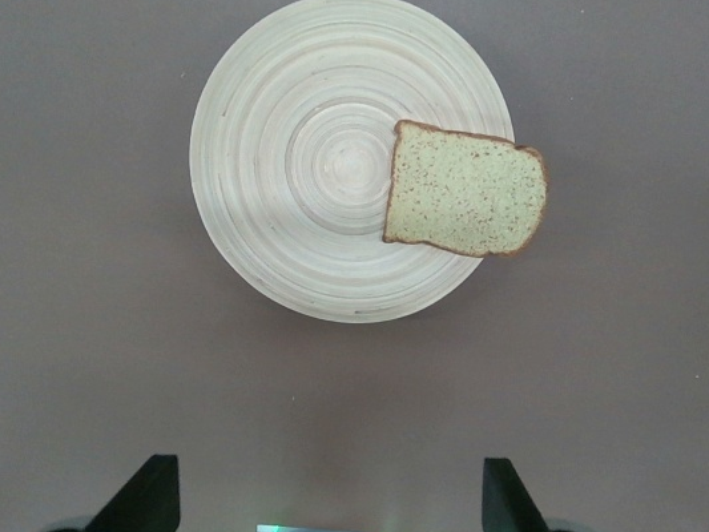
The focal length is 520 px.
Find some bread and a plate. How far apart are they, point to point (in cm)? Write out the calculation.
Bread: pixel (466, 194), depth: about 47.0 cm
Plate: pixel (301, 107), depth: about 48.4 cm
Offset across the image: about 17.4 cm
Depth offset = 48.4 - 47.0 = 1.4 cm
Total distance = sqrt(offset across the image^2 + depth offset^2) = sqrt(17.4^2 + 1.4^2) = 17.5 cm
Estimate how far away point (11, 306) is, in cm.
56.5
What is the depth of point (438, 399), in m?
0.597
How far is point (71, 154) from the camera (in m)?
0.511
